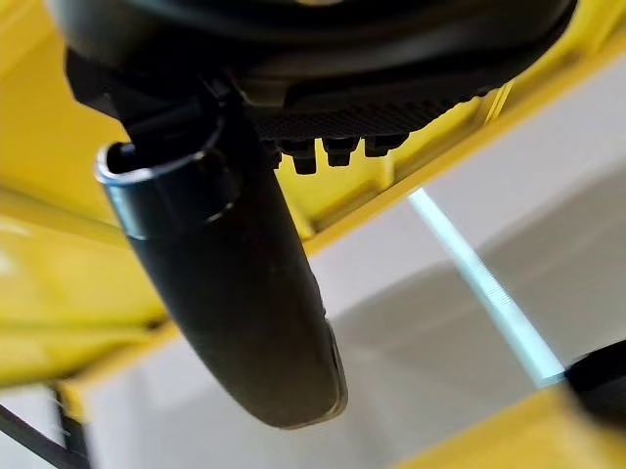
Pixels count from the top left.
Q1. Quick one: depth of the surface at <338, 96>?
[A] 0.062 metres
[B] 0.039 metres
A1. A

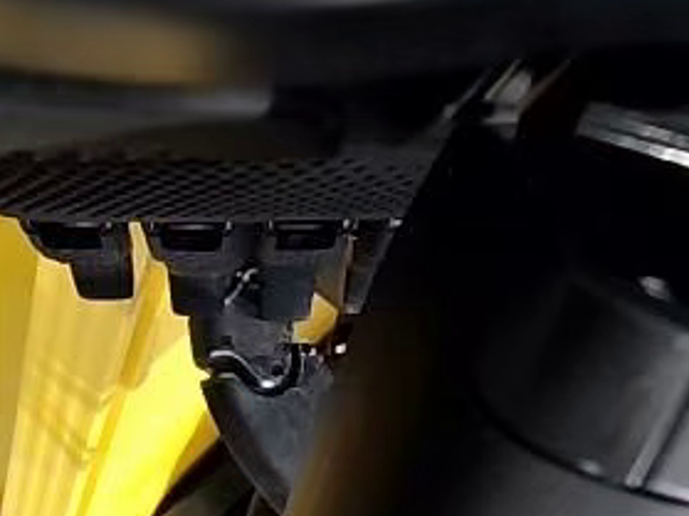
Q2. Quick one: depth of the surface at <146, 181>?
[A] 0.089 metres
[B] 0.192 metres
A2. A

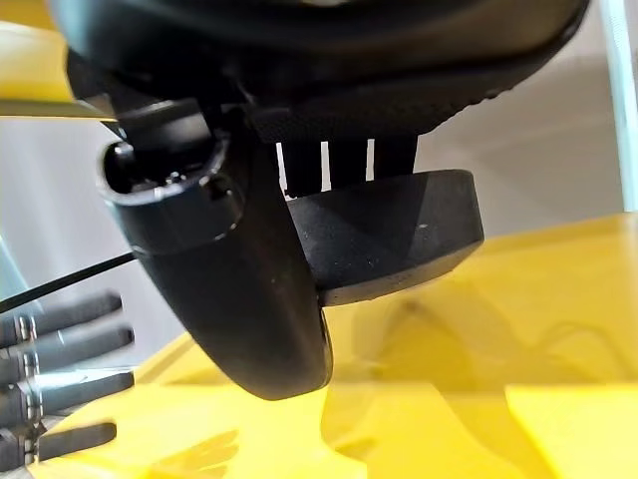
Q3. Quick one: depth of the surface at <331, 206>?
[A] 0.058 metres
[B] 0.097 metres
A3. B

